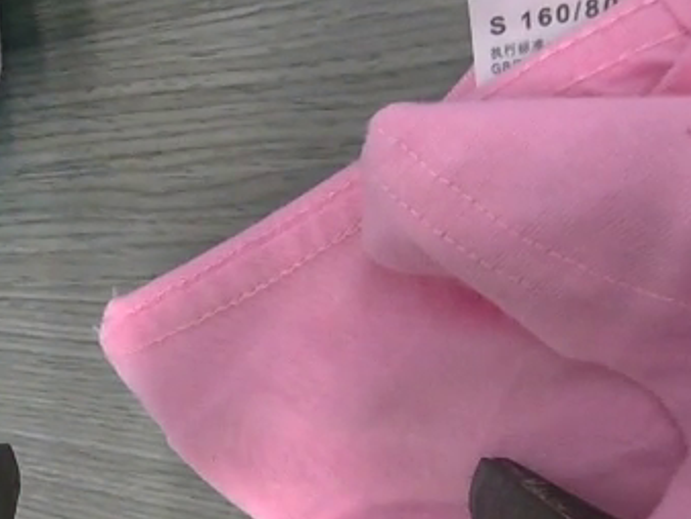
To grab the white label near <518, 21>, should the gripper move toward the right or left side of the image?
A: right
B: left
A: right
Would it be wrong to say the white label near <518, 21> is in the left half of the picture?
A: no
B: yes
B: yes
